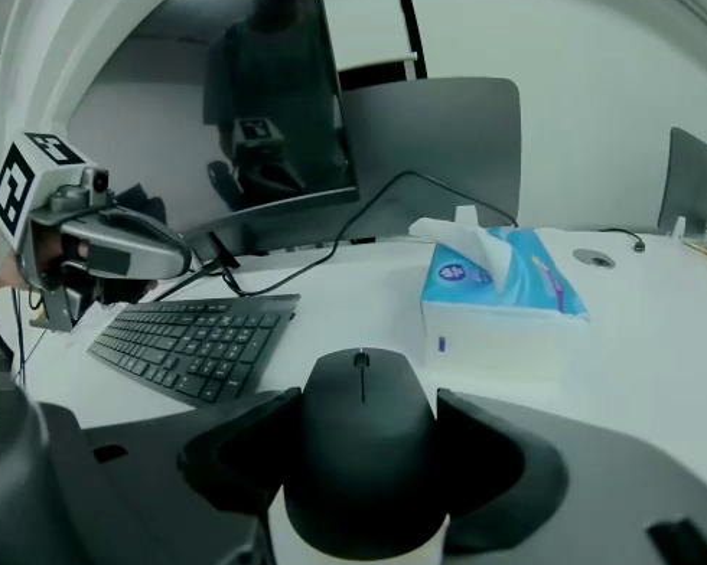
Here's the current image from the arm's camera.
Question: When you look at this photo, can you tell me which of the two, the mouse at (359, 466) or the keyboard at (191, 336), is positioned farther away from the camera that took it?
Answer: the keyboard

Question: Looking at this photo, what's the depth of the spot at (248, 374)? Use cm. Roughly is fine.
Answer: 16 cm

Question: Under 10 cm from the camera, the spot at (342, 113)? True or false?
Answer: false

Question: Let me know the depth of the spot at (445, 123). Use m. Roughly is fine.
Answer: 0.26 m

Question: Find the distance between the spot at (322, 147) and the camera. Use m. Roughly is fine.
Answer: 0.20 m

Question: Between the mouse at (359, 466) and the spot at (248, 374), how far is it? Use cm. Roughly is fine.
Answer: 12 cm

